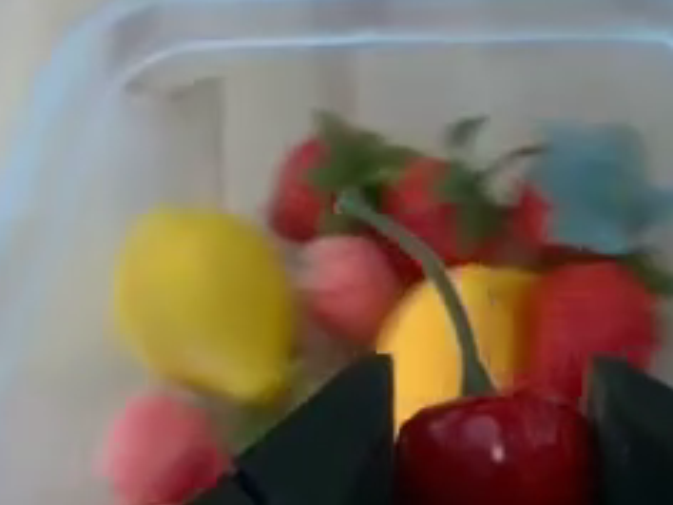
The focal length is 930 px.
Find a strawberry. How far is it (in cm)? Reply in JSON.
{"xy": [591, 306], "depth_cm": 20.8}
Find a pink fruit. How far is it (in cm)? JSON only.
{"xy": [161, 463], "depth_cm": 21.0}
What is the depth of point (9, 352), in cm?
26.7
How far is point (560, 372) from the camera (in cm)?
20.5
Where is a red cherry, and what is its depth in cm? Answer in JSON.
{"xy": [497, 452], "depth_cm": 9.4}
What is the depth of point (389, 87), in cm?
29.9
